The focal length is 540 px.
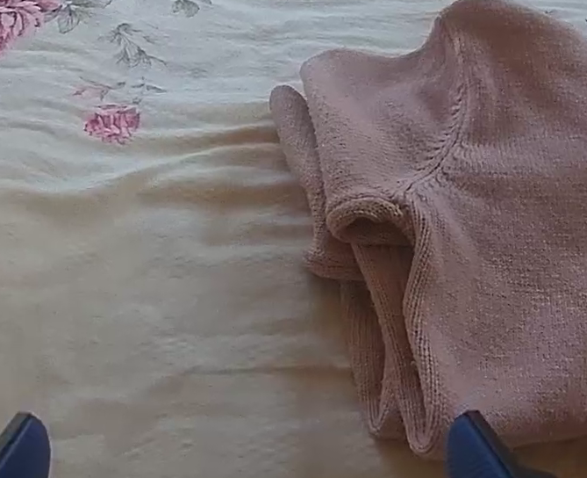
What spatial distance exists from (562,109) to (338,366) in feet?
0.67

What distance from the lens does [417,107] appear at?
31.8 cm

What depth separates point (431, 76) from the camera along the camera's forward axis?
34.7 centimetres

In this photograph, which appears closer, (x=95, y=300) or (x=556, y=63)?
(x=95, y=300)

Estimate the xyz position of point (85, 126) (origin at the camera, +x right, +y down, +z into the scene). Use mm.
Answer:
(-139, -78, 339)

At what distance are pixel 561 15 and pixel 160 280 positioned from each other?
49.7cm

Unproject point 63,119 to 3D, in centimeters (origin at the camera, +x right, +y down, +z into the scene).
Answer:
(-15.4, -8.3, 33.6)

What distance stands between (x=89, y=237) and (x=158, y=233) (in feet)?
0.13

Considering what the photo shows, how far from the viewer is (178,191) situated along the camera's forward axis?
31.8cm

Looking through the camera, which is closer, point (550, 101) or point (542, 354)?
point (542, 354)

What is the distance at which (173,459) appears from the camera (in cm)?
22.6

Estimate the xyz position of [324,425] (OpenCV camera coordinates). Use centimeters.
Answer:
(1.5, 8.8, 24.4)

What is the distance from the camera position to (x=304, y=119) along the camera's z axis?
34.0 centimetres

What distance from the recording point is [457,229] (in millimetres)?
263

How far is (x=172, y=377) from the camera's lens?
9.77 inches

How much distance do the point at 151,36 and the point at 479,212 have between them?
30.5 cm

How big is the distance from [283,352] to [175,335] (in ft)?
0.18

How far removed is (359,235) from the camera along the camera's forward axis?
10.33 inches

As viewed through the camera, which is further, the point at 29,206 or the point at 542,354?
the point at 29,206

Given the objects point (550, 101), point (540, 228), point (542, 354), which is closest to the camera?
point (542, 354)

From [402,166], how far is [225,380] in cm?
14.7

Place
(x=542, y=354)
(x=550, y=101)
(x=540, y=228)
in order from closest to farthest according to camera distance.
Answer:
1. (x=542, y=354)
2. (x=540, y=228)
3. (x=550, y=101)

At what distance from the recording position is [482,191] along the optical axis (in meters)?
0.28
